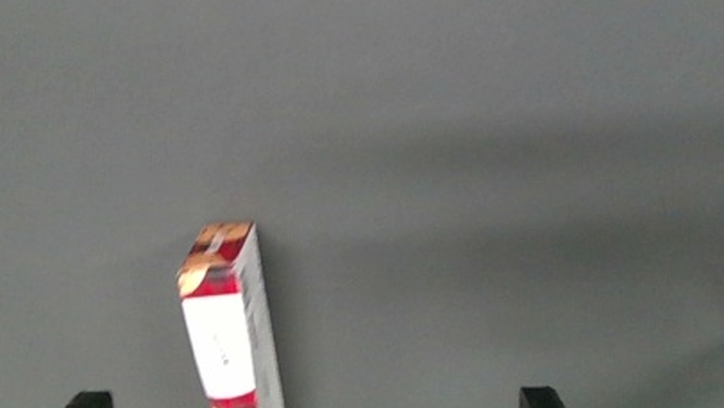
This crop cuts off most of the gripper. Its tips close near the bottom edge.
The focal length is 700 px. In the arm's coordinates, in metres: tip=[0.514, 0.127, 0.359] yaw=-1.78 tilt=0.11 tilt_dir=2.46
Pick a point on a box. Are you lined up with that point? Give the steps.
Box: at (235, 394)
Where the gripper would land: (367, 112)
Error right in the image ≈ -0.092 m
Error up in the image ≈ -0.184 m
Image right, in the arm's axes = (cos(yaw), sin(yaw)) = (cos(-1.78), sin(-1.78)) = (-0.208, -0.978)
Image up, in the arm's axes = (-sin(yaw), cos(yaw)) = (0.978, -0.208)
Move = error right × image right + error up × image up = -0.092 × (-0.208, -0.978) + (-0.184) × (0.978, -0.208) = (-0.161, 0.128) m
Target = tip + move = (0.514, 0.127) + (-0.161, 0.128) = (0.353, 0.255) m
Length of the move = √((-0.161)² + 0.128²) = 0.206 m
Lined up (within 0.02 m)? 0.206 ≥ 0.02, so no
